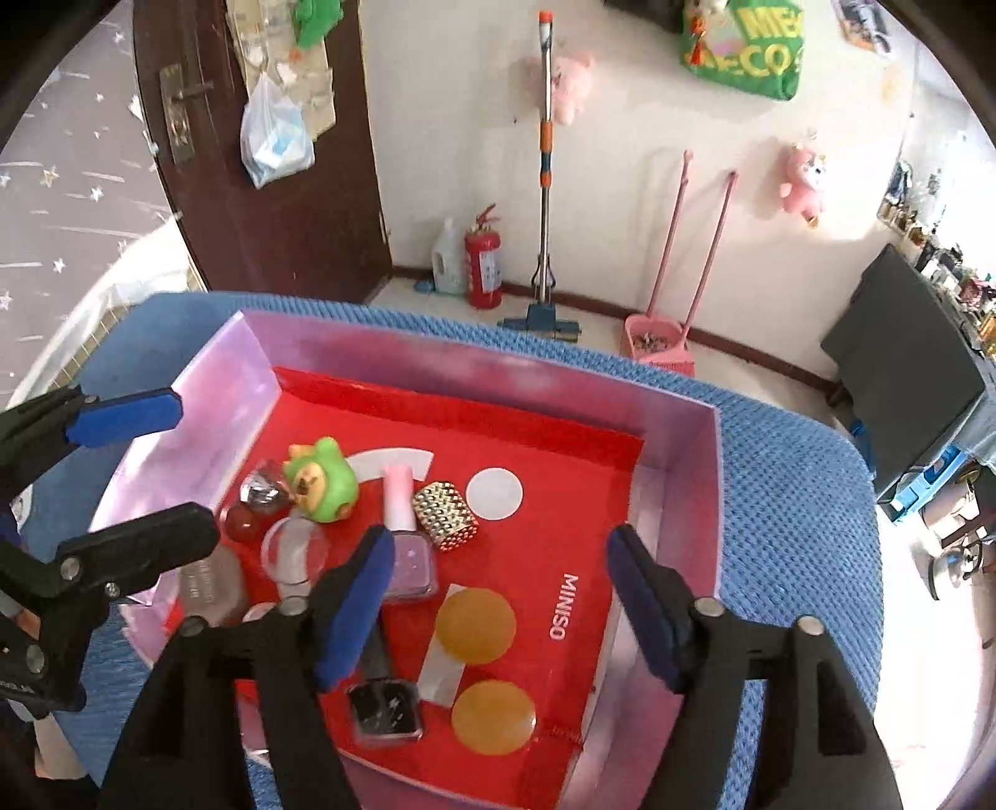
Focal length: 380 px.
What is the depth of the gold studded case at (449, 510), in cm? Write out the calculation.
Physical size ≈ 2.5 cm
Endpoints: (423, 527), (464, 502)
Size in the image = √((464 − 423)² + (527 − 502)²) = 48 px
Distance = focal length × physical size ÷ size in the image = 380 × 2.5 ÷ 48 = 19.8 cm
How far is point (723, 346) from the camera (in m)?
1.256
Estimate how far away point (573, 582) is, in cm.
18.7
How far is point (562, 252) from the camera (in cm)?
122.4
